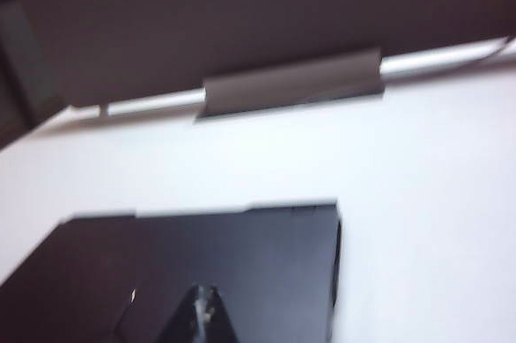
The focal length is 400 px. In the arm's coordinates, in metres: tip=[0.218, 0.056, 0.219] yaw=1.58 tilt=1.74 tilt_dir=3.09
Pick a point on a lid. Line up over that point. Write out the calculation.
Lid: pixel (243, 259)
Spot straight below the gripper: below the image
Gap right in the image ≈ -0.045 m
Gap up in the image ≈ 0.239 m
Image right, in the arm's axes = (cos(yaw), sin(yaw)) = (cos(1.58), sin(1.58)) = (-0.009, 1.000)
Image up, in the arm's axes = (-sin(yaw), cos(yaw)) = (-1.000, -0.009)
Move = gap right × image right + gap up × image up = -0.045 × (-0.009, 1.000) + 0.239 × (-1.000, -0.009) = (-0.239, -0.047) m
New position = tip + move = (0.218, 0.056) + (-0.239, -0.047) = (-0.021, 0.009) m
Length of the move = √((-0.239)² + (-0.047)²) = 0.244 m
Lined up already (within 0.02 m)? 0.244 ≥ 0.02, so no
